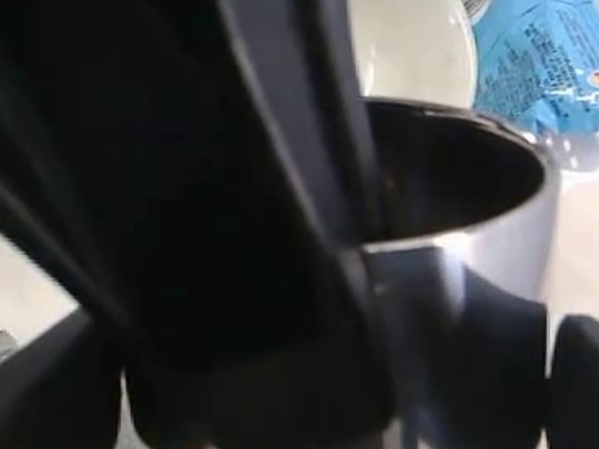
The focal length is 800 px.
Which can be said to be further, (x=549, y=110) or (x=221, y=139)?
(x=549, y=110)

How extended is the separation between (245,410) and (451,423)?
2.9cm

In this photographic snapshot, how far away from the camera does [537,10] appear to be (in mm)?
300

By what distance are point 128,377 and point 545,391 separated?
6.0 cm

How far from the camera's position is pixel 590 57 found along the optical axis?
28.4cm

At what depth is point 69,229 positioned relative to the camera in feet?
0.263

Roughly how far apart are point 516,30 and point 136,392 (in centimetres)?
24.4

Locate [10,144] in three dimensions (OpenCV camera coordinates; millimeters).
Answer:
(-26, -7, 74)

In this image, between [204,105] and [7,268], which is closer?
[204,105]

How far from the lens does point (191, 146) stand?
7.6 centimetres

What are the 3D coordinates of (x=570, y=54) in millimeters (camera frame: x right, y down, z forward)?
(97, -61, 283)

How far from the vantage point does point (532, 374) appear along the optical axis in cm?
11.8

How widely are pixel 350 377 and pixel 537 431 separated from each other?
0.039m

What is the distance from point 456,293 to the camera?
0.104 metres

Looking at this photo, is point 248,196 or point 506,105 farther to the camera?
point 506,105

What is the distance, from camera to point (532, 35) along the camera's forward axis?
0.968 feet

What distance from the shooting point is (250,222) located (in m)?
0.081

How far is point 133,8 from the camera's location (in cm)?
6.8

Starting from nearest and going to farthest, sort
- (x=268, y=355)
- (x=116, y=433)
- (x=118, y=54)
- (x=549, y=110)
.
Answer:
(x=118, y=54) → (x=268, y=355) → (x=116, y=433) → (x=549, y=110)

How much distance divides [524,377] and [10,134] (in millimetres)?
78

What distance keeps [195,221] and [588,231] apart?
371 mm

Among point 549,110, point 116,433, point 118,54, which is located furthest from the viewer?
point 549,110

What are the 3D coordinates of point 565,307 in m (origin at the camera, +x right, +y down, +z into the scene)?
(0.122, 0.038, 0.372)
